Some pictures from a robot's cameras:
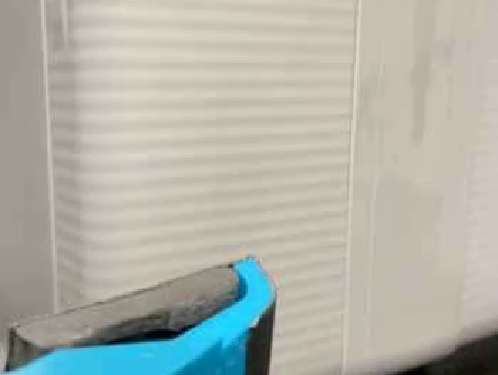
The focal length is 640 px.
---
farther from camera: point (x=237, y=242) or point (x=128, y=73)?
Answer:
point (x=237, y=242)
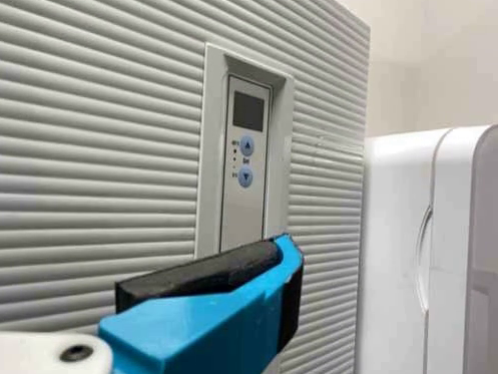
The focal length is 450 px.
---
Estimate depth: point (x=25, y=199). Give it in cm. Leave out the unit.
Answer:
17.0
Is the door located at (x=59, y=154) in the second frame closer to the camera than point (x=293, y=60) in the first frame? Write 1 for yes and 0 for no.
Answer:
1
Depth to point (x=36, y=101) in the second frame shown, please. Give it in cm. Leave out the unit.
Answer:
17.2
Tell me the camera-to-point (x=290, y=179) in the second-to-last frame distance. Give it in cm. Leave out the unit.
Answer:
25.3
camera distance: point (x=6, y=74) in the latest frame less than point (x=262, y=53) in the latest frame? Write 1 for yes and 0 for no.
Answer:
1
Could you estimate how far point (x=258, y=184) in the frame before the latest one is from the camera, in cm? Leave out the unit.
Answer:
24.5
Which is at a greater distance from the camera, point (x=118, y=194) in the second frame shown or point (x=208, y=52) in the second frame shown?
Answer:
point (x=208, y=52) in the second frame shown
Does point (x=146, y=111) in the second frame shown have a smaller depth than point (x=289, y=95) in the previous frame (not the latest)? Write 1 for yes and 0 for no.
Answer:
1
